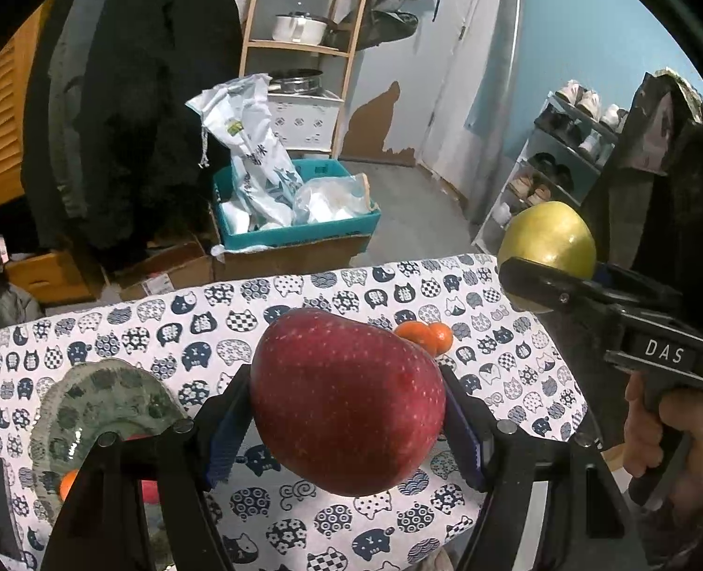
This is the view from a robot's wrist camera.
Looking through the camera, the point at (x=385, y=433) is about 69 mm away.
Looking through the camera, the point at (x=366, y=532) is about 214 mm away.
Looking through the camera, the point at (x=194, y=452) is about 61 mm away.
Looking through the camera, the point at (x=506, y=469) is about 54 mm away.
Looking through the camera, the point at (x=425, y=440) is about 73 mm away.
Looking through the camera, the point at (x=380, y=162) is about 1823 mm away.
